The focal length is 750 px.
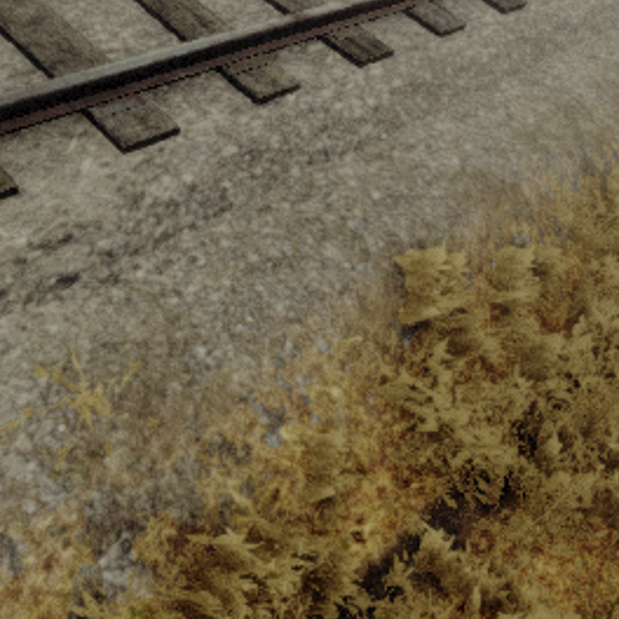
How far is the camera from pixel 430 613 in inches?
150

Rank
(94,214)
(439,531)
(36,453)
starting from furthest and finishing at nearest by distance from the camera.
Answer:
(94,214) > (439,531) > (36,453)

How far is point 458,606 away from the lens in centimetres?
387

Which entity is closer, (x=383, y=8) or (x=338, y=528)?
(x=338, y=528)

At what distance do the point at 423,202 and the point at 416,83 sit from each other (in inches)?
49.0

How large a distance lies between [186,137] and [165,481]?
203 cm

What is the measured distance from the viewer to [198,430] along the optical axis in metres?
3.69

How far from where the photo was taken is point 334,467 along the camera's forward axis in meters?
3.82

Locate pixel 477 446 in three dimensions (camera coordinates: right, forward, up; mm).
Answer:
(871, 3948, -670)

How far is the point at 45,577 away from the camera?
327 centimetres

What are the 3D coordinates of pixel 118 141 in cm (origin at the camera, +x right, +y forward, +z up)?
(-108, 433, 98)

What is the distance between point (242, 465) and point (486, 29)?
4408 mm

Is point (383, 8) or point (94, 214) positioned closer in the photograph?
point (94, 214)

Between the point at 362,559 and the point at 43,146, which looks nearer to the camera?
the point at 362,559

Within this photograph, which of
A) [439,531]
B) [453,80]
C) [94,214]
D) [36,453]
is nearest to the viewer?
[36,453]

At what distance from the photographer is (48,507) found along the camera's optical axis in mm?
3327

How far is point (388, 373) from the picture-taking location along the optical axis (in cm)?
392

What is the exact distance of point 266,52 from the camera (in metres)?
5.18

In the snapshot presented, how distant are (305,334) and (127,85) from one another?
1948mm

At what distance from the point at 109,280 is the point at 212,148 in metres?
1.07

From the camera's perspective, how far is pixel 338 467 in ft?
12.5

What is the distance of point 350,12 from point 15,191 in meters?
2.98

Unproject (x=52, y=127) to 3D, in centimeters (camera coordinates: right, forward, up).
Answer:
(-146, 438, 107)
